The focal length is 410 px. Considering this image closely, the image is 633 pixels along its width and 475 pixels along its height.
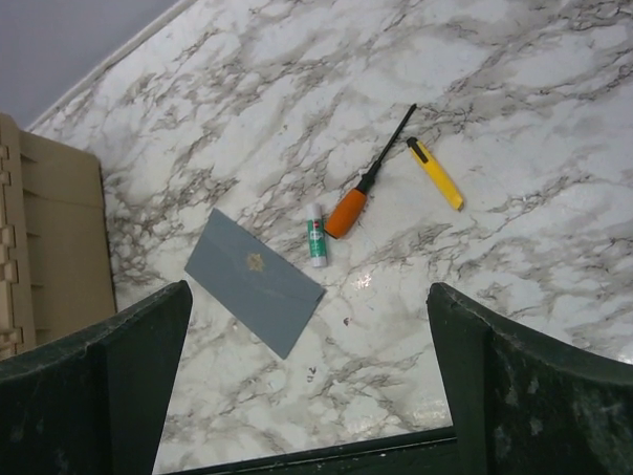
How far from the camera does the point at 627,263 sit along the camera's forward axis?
1.254 ft

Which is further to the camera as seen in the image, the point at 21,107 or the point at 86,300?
the point at 21,107

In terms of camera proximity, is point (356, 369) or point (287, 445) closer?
point (356, 369)

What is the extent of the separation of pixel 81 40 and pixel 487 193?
0.74 metres

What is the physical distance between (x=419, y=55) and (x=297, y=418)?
482 millimetres

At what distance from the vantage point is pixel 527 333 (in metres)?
0.09

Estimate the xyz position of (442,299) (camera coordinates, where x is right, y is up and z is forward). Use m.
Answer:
(0.041, -0.020, 0.133)

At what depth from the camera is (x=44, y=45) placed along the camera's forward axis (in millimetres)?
731

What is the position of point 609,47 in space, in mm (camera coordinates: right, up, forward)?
(294, 191, 404)

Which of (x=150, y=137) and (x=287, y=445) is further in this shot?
(x=150, y=137)

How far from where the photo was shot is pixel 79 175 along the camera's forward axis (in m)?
0.70

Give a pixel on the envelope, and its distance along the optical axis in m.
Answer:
[252,280], 0.577 m

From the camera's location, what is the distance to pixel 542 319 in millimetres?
411

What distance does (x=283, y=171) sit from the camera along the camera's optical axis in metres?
0.57

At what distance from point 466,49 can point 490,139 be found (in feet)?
0.37

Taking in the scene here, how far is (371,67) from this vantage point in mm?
523

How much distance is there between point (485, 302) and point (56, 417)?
1.412 feet

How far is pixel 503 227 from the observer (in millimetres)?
435
